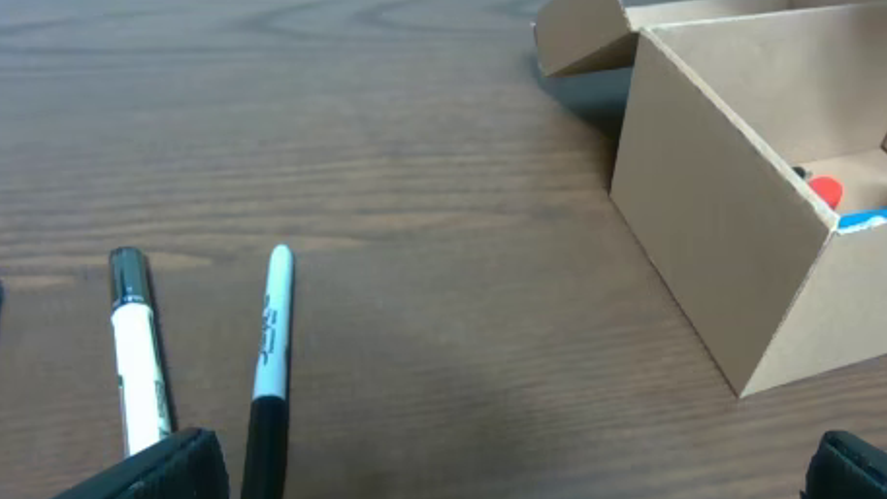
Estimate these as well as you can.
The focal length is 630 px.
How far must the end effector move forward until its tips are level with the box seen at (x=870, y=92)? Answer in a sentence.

I'd say 28.6 cm.

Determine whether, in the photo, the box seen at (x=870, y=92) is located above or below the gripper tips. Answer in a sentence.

The box seen at (x=870, y=92) appears above the gripper tips in the photo.

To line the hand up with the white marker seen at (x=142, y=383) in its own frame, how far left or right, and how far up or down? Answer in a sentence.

Go 14.0 cm left and 8.1 cm down.

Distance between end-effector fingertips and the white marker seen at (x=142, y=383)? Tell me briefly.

Looks like 20.1 cm.

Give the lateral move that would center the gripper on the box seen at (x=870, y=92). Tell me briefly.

For the box seen at (x=870, y=92): 20.4 cm right.

